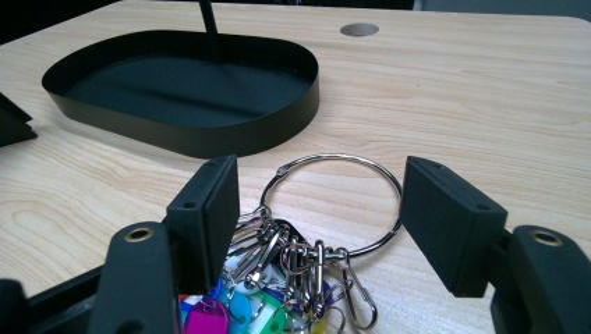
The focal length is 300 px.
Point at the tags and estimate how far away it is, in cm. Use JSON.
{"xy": [209, 316], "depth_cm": 12.7}
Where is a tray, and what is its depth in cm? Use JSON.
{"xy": [209, 139], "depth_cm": 21.5}
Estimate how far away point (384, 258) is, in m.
0.16
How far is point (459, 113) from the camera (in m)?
0.24
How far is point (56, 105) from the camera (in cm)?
31.6
